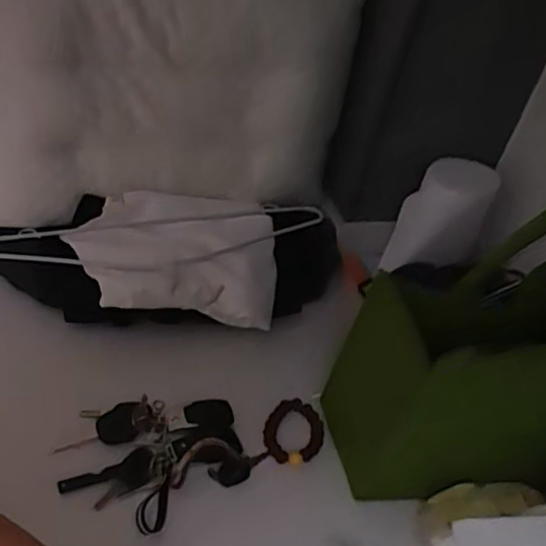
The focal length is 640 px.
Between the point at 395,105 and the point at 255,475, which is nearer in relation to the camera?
the point at 255,475

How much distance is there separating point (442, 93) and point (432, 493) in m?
0.529

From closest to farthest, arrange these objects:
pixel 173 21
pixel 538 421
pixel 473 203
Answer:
1. pixel 538 421
2. pixel 173 21
3. pixel 473 203

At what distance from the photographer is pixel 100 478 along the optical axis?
1.934ft

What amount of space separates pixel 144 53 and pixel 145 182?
177 mm

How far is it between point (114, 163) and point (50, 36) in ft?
0.540

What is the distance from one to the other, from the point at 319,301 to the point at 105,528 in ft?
1.403

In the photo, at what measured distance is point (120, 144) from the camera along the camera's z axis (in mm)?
794

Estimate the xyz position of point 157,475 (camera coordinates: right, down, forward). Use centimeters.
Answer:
(-11.6, 20.0, 60.5)

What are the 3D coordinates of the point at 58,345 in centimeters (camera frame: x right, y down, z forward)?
(-25.7, 8.6, 72.5)

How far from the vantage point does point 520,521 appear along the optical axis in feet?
1.857

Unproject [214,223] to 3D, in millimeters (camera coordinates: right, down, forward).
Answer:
(-81, -63, 833)

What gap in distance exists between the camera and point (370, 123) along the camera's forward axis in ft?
3.045

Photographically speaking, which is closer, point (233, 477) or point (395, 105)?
point (233, 477)

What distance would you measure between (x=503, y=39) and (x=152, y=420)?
0.641 meters

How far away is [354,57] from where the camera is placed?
0.906m

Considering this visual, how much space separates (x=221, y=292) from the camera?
2.301 ft

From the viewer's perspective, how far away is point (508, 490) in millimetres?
649

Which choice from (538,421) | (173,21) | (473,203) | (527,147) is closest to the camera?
(538,421)

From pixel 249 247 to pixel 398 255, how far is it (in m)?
0.209

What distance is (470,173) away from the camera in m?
0.831

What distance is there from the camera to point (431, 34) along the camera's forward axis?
0.864 m

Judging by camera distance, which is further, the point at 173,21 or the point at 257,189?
the point at 257,189
